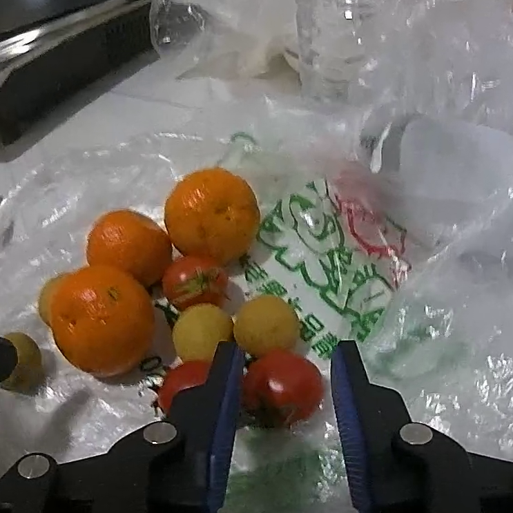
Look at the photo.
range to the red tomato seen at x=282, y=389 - 13 cm
